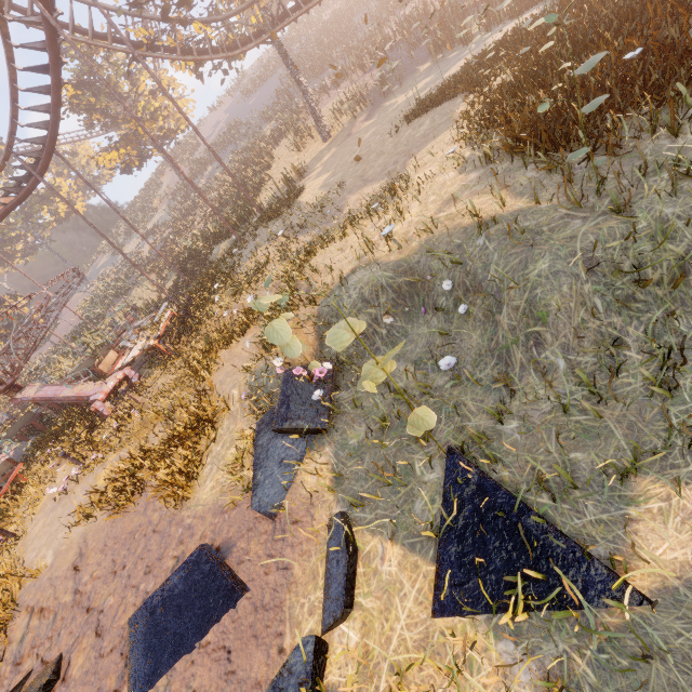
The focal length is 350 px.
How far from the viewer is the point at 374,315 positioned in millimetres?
5746

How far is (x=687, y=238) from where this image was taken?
2.92 m

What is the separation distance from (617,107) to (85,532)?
1099 centimetres

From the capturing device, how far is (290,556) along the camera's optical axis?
399 cm

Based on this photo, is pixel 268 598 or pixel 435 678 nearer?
pixel 435 678

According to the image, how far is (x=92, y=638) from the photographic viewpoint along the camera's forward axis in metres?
4.94

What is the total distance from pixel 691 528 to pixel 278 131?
39.6 metres

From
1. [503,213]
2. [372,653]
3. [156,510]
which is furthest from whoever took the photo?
[156,510]

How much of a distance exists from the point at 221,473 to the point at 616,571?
5.42 metres

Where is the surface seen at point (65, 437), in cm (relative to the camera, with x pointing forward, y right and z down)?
(1184, -960, 313)

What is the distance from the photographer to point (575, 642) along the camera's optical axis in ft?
7.43

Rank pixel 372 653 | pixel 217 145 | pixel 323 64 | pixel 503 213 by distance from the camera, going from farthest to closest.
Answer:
pixel 217 145 > pixel 323 64 > pixel 503 213 > pixel 372 653

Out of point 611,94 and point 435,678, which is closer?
point 435,678

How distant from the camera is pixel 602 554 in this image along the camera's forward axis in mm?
2486

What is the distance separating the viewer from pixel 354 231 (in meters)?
7.86

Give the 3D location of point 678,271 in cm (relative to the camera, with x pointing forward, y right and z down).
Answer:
(301, 290, -65)

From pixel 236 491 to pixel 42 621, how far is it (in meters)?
3.99

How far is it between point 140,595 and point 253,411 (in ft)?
10.1

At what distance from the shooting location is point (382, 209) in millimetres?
7582

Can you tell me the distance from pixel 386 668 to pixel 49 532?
8509mm

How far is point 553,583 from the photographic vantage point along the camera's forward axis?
2502 millimetres

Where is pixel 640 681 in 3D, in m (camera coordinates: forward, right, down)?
(2.02, 1.72, 1.96)
